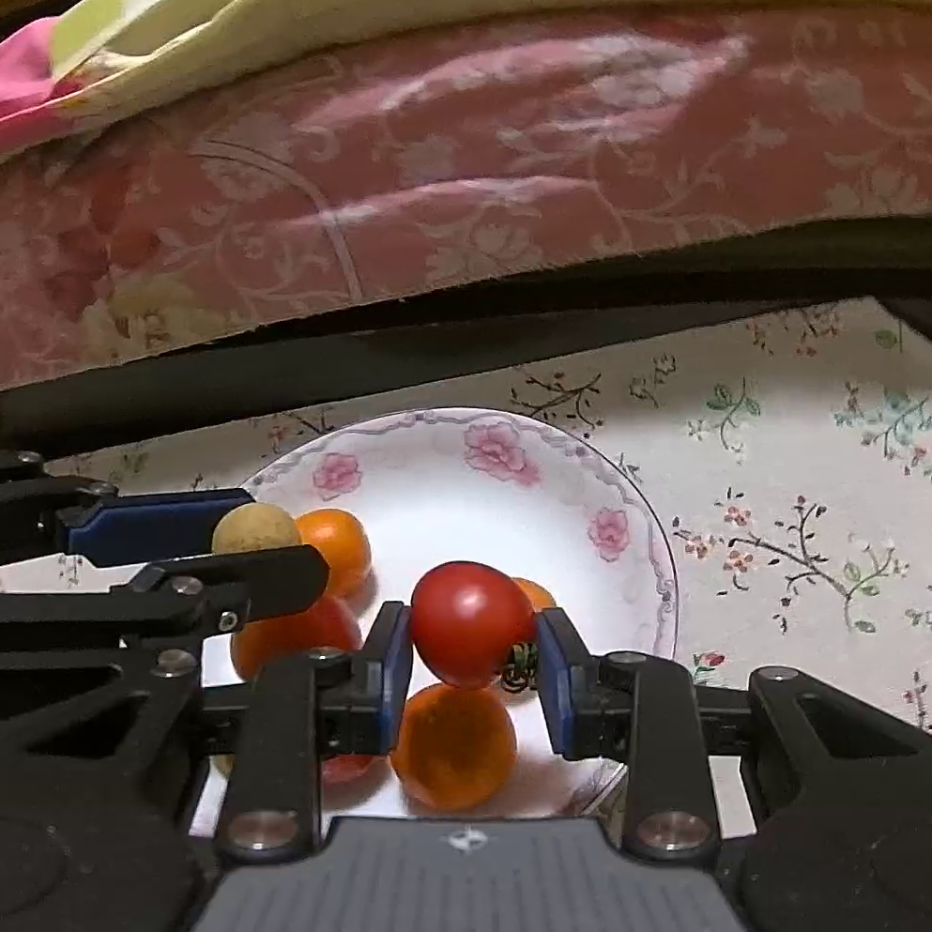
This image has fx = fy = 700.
- At what distance from the camera does the tan fruit appear?
- 17.6 centimeters
- Determine whether the flowered tablecloth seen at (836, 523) or the orange is closer to the camera.
- the orange
- What's the grasp width for the red tomato?
- 2.4 centimeters
- Tell me the distance from the viewpoint to the plate.
- 26.6 centimeters
